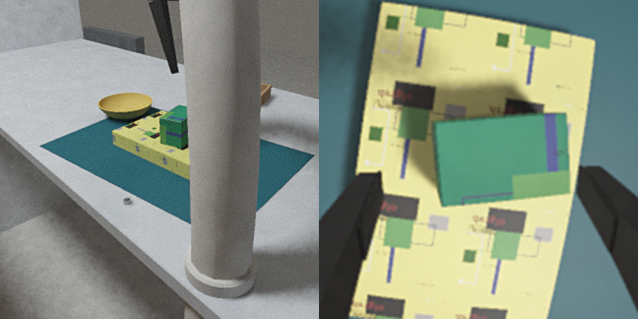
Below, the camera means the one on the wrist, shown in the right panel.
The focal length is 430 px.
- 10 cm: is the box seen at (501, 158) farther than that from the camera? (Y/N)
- Y
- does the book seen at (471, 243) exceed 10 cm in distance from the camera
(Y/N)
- Y
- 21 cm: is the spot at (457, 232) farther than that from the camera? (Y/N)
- Y
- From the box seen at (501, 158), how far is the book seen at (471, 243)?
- 8.7 cm
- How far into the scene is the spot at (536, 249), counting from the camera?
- 30.8 cm
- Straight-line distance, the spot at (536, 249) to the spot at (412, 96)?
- 14.1 cm
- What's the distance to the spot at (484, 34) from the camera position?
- 28.7 cm
